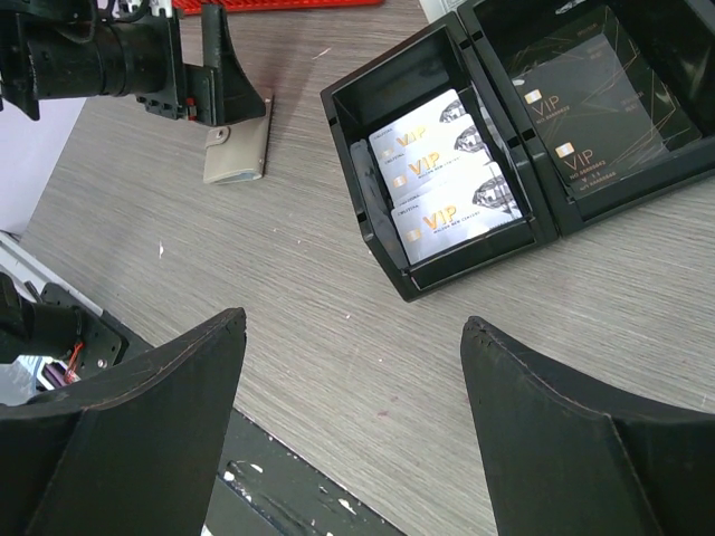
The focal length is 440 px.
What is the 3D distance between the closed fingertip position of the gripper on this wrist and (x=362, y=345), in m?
0.229

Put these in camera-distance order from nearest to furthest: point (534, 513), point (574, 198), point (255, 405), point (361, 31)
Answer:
point (534, 513)
point (574, 198)
point (255, 405)
point (361, 31)

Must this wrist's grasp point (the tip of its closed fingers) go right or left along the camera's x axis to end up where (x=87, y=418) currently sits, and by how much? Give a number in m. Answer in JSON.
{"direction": "left", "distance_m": 0.037}

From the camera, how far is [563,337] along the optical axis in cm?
30.6

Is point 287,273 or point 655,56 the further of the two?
point 287,273

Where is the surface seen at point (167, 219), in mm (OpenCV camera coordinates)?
(-231, -58, 523)

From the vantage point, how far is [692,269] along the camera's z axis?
0.282 meters

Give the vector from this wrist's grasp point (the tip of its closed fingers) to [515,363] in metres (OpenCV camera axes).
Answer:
(0.038, 0.004, -0.052)

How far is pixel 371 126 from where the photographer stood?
398 millimetres

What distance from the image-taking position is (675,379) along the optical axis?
0.896ft

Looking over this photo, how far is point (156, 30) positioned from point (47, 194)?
1.431 ft

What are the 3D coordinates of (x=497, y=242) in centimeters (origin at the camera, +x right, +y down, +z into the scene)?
(9.6, -1.7, 30.3)

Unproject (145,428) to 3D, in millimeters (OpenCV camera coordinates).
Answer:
(-40, 30, 81)

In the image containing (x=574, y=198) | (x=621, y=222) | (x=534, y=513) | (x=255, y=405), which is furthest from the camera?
(x=255, y=405)

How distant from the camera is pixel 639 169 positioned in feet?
0.889

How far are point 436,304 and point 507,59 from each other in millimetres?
209

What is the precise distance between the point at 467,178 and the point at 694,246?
0.517 ft

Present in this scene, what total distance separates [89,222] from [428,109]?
0.484m

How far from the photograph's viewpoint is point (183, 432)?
0.323ft

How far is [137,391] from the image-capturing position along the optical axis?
0.260 feet

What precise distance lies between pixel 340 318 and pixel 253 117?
22.8cm

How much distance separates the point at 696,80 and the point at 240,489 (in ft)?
1.537

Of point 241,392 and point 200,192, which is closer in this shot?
point 241,392

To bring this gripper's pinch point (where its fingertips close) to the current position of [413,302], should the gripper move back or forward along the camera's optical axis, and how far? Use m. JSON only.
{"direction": "forward", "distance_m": 0.212}

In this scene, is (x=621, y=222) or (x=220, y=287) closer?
(x=621, y=222)

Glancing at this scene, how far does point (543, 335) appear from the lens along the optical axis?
1.026ft

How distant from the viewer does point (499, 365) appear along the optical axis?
0.354ft
